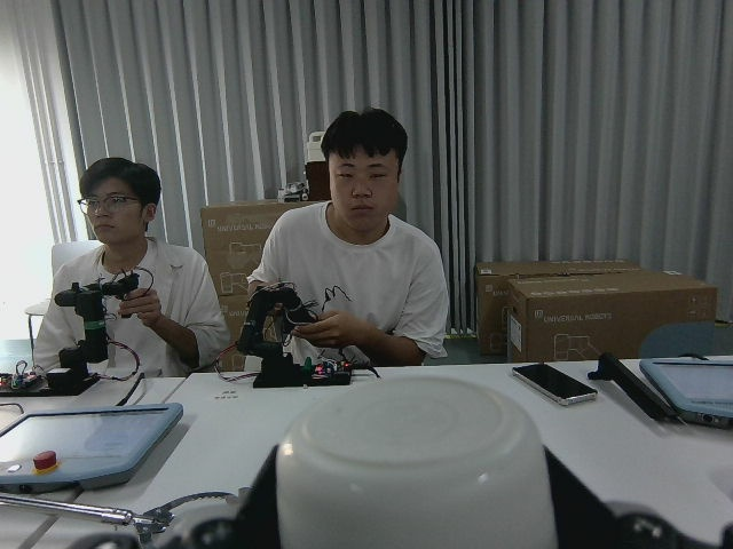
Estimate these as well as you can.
Range to the spot at column 443, row 196, in meters?
3.27 m
how far away is the spot at column 397, row 396 from the camera in this shot
(Unit: meters)
0.13 m
In three-dimensional space, how far apart are the spot at column 443, row 196 and the spot at column 652, row 376, in meters?
2.41 m
Estimate the distance from the camera to the spot at column 202, row 293. (Unit: meters)
1.55 m
In terms of depth, which comes first from the camera: the spot at column 652, row 376 or the spot at column 506, row 82?
the spot at column 652, row 376
Distance of the spot at column 530, row 161 from the lens, in meters?
3.25 m
How far would I have to move to get from the spot at column 170, row 121 to the spot at column 506, row 82 in a straight line, in meters?
2.02 m
So how far away from us is the spot at column 170, row 121 in this picture, in meters?
3.21 m
